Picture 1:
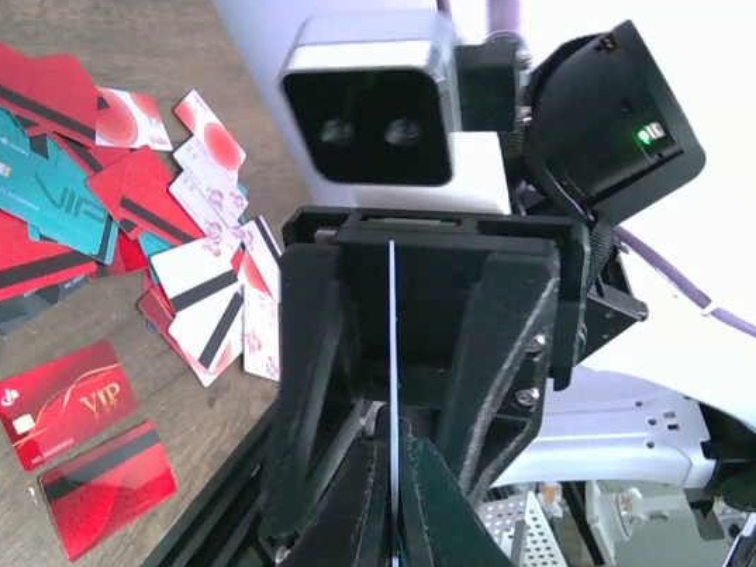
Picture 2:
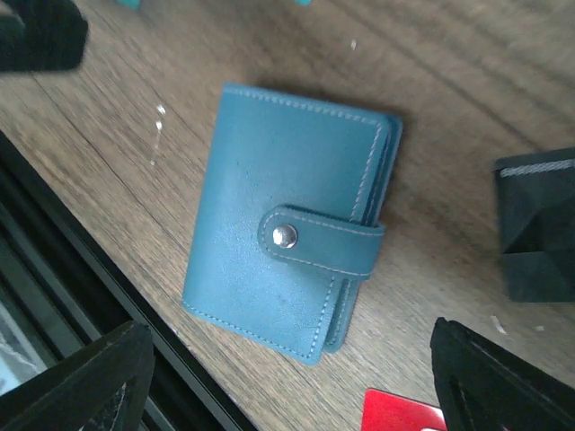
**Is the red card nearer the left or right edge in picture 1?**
Left.

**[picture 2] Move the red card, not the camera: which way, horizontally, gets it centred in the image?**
Left.

